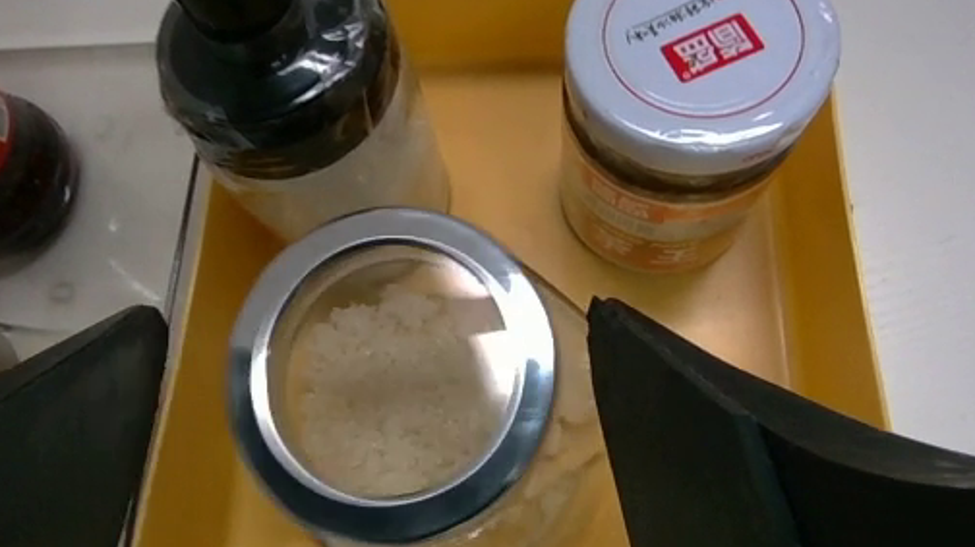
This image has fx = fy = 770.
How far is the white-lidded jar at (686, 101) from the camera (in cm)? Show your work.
Physical size ~ 5.5 cm
Endpoints: (563, 95), (818, 109)
Size in pixels = sqrt((818 - 563)**2 + (109 - 95)**2) = 255 px
Depth = focal length * physical size / size in pixels = 770 * 5.5 / 255 = 16.6 cm
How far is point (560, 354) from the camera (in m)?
0.145
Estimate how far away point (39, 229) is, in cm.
29.0
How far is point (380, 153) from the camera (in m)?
0.197
